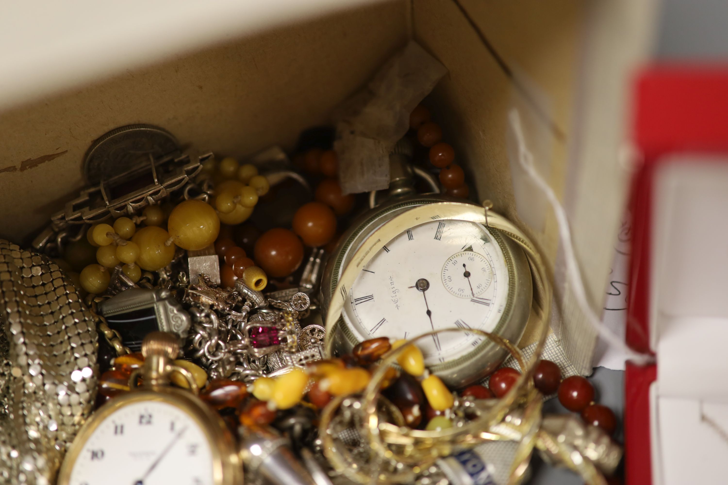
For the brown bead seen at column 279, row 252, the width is 1.5 cm.
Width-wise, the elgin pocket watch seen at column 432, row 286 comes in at 5.6 cm.
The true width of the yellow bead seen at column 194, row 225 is 1.5 cm.
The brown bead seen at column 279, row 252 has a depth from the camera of 24.9 cm.
